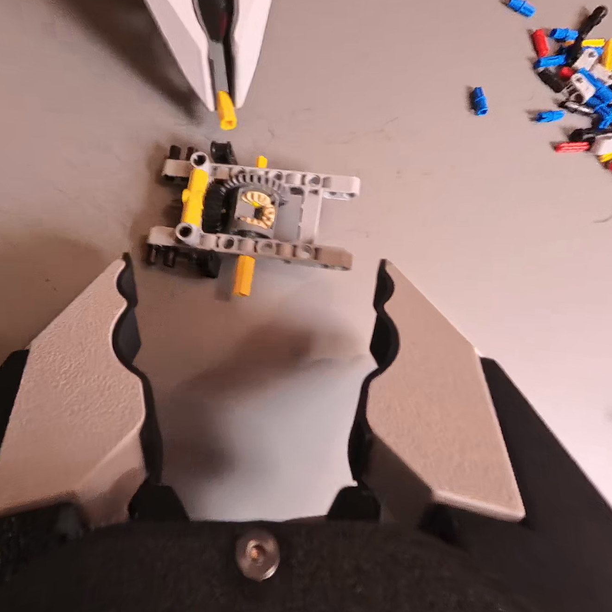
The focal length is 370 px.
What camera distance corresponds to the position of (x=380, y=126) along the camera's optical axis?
0.647 feet

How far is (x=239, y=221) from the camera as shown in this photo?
5.97 inches

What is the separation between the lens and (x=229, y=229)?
0.154 meters

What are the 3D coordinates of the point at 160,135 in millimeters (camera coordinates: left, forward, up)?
(71, 170, 83)

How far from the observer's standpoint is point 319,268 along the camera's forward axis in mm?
177

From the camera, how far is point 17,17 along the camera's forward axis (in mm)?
163

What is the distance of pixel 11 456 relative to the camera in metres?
0.060

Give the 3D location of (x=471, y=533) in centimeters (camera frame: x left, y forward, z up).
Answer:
(-2.4, 6.1, -3.3)

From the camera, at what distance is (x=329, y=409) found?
0.551 feet

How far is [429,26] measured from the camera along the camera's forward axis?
0.705ft

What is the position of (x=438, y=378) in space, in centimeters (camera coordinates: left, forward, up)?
(-2.8, 8.6, -1.5)

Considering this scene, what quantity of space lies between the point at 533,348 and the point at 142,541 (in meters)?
0.194

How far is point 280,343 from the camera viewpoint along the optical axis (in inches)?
6.60
